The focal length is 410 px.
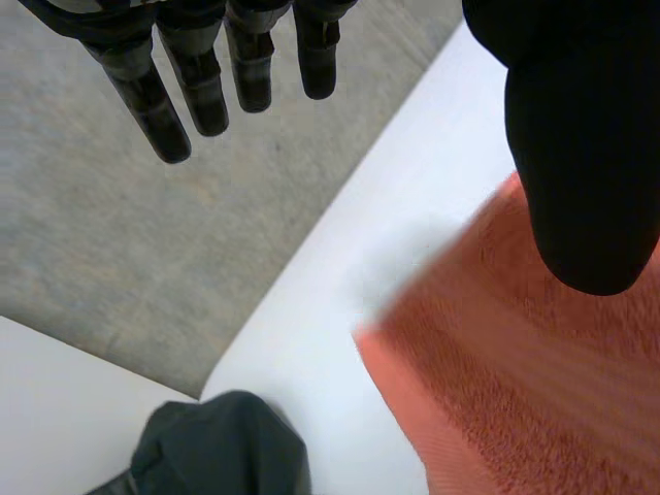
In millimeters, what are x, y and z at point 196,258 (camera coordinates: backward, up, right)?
(-533, -10, -177)

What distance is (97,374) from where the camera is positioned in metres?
0.49

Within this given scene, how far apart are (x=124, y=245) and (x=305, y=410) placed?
328 millimetres

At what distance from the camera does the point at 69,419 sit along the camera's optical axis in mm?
417

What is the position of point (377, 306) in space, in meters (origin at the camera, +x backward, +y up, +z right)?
(-0.324, -0.045, 0.038)

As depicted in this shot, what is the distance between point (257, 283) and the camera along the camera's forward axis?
56.5 cm

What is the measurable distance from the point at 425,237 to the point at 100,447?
38.5 centimetres

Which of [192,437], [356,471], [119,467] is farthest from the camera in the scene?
[119,467]

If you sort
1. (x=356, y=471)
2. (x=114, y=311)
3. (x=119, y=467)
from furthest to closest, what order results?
(x=114, y=311)
(x=119, y=467)
(x=356, y=471)

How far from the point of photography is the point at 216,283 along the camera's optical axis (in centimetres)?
54.9

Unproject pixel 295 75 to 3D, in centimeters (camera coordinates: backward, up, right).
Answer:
(-49.8, 21.6, -4.4)

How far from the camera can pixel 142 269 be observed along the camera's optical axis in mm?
518

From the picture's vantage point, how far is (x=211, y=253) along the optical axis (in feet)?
1.76

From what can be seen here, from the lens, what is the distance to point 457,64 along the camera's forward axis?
18.36 inches

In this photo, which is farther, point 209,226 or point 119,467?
point 209,226

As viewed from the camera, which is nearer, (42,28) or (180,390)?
(42,28)

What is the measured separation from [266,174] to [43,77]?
260 mm

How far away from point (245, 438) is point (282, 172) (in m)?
0.34

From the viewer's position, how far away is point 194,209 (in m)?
0.51

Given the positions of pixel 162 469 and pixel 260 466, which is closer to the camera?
pixel 260 466

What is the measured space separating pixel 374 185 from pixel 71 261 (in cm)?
38.0

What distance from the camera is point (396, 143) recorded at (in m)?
0.48

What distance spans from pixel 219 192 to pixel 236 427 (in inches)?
12.08
